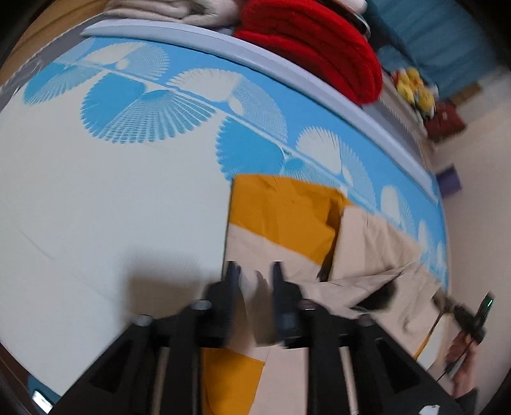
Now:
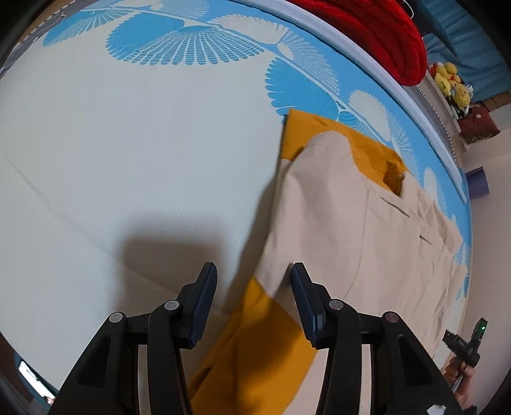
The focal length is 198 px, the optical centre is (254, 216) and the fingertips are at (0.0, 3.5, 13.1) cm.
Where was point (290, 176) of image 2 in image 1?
[237, 238]
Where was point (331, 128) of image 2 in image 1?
[272, 185]
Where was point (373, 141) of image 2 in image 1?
[314, 185]
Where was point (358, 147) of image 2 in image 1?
[300, 194]
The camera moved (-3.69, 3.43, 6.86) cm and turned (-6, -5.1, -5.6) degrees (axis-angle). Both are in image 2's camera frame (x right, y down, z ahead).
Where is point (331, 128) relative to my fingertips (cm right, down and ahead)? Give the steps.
In image 1: (272, 185)
Lens distortion: too large to triangulate
Depth ≈ 20.5 cm
Right of the camera ≈ 9.1 cm
Down from the camera ≈ -10.5 cm
Offset = (right, down, depth) - fingertips = (9.1, -10.5, 20.5) - (0.0, 3.5, 13.1) = (9.1, -14.0, 7.4) cm
Between the fingers? no
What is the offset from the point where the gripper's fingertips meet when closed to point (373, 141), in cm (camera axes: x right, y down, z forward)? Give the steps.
In image 1: (314, 185)
Lens distortion: too large to triangulate
Depth ≈ 23.4 cm
Right of the camera ≈ 17.3 cm
Down from the camera ≈ -10.9 cm
Offset = (right, down, depth) - fingertips = (17.3, -10.9, 23.4) - (0.0, 3.5, 13.1) = (17.3, -14.4, 10.3) cm
Between the fingers? no
